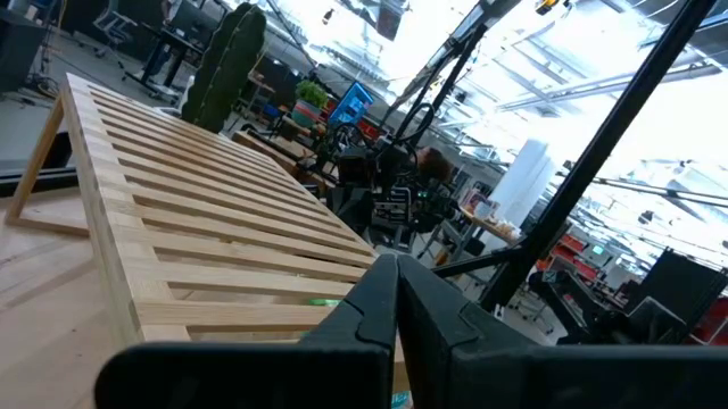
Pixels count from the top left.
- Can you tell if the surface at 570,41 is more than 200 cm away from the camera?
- Yep.
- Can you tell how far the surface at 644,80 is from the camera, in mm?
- 667 mm or so.
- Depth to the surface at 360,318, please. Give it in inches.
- It's roughly 2.6 in from the lens.
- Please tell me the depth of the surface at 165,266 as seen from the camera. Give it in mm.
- About 154 mm.
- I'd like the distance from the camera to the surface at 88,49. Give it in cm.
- That's 479.9 cm.
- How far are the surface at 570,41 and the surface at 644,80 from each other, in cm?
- ~318.4 cm
